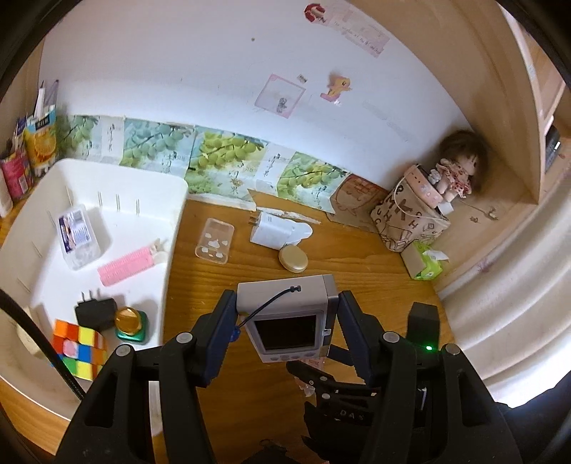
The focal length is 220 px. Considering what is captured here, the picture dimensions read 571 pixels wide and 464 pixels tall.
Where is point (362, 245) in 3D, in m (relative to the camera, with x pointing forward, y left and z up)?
(0.525, -0.191, -0.018)

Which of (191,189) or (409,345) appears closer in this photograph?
(409,345)

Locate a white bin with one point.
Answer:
(171, 228)

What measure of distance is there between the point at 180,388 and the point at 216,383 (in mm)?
214

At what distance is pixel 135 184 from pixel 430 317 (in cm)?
38.1

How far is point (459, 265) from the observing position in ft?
1.679

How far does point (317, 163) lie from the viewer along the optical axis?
478 mm

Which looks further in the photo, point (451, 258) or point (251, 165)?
point (451, 258)

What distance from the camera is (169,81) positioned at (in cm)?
26.9

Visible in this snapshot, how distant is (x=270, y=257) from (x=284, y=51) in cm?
36.5

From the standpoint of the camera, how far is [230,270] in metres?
0.325

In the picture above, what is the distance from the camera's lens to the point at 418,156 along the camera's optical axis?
50.4 centimetres

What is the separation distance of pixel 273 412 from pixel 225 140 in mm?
465

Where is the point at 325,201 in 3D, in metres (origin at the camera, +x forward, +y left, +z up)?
(0.565, -0.104, 0.096)

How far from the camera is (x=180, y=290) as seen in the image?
0.268 metres

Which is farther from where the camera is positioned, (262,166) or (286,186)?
(286,186)

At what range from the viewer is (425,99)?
14.21 inches

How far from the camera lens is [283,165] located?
47.1 cm
